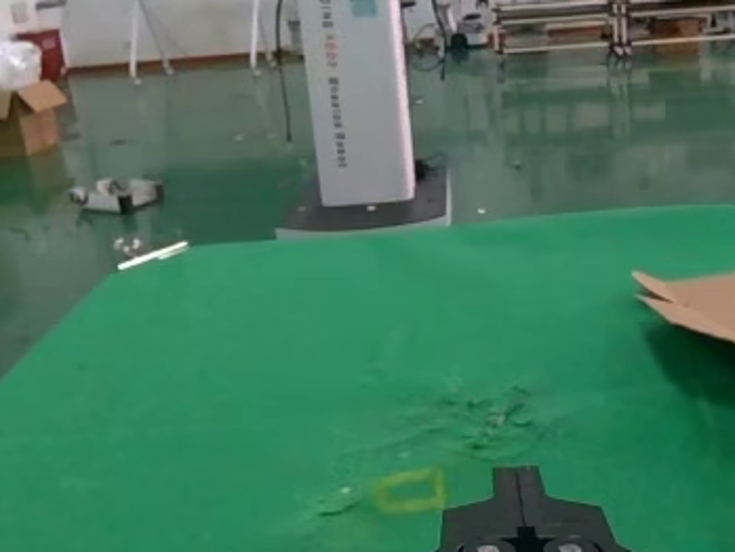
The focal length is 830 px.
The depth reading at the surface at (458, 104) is 476 cm.
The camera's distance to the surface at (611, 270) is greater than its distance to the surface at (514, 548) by 57 cm.
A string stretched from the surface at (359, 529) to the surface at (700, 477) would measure 19 cm.
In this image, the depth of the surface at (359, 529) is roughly 46 cm.
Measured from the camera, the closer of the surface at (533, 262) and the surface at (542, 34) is the surface at (533, 262).
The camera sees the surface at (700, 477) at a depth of 45 cm.
